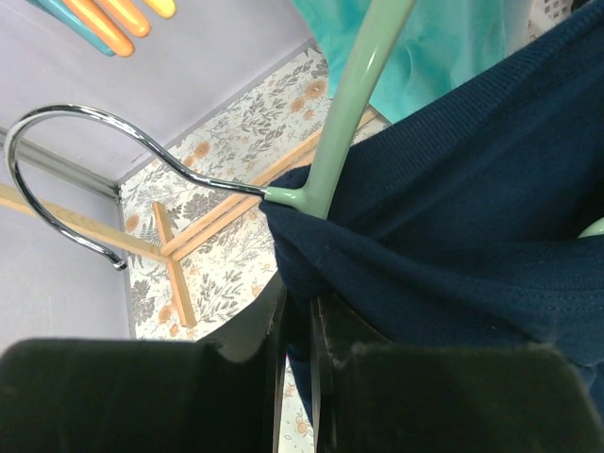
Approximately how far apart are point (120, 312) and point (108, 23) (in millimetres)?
637

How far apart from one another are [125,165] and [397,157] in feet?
2.85

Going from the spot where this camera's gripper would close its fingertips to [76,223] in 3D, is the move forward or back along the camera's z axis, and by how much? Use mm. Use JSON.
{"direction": "forward", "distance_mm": 357}

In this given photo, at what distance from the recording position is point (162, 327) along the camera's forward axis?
2.086 ft

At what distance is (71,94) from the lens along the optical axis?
26.41 inches

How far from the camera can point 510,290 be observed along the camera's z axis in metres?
0.11

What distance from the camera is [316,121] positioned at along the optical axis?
25.04 inches

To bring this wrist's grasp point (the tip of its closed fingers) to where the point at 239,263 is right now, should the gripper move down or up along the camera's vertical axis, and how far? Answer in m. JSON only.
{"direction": "down", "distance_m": 0.034}

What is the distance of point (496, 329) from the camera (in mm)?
117

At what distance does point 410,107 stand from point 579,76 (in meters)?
0.45

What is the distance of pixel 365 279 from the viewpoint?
0.356ft

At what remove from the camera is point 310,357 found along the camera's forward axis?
4.52 inches

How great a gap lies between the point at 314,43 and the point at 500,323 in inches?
27.87

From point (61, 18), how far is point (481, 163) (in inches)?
8.42

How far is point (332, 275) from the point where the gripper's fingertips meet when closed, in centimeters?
4.5

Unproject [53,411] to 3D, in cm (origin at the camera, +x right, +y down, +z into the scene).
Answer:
(-2.1, 1.5, 3.1)

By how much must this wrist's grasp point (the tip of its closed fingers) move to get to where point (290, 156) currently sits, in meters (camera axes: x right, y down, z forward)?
(-0.019, -0.137, 0.429)

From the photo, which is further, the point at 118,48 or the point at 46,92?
the point at 46,92

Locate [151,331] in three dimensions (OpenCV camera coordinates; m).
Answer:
(-0.270, 0.176, 0.644)

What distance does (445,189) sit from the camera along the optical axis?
11.7 centimetres

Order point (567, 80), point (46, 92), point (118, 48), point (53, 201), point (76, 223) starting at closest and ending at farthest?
point (567, 80) → point (118, 48) → point (76, 223) → point (46, 92) → point (53, 201)

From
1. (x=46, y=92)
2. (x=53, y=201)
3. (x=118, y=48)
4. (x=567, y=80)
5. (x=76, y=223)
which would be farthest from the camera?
(x=53, y=201)

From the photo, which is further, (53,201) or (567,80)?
(53,201)

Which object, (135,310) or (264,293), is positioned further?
(135,310)

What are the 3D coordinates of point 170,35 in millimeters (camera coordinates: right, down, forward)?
(-239, -349, 646)

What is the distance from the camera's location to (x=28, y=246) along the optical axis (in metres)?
0.63

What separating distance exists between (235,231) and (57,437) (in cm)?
61.2
